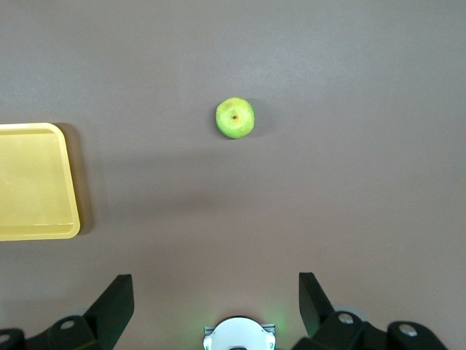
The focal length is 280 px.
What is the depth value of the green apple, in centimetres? 54.0 centimeters
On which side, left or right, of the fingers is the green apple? right
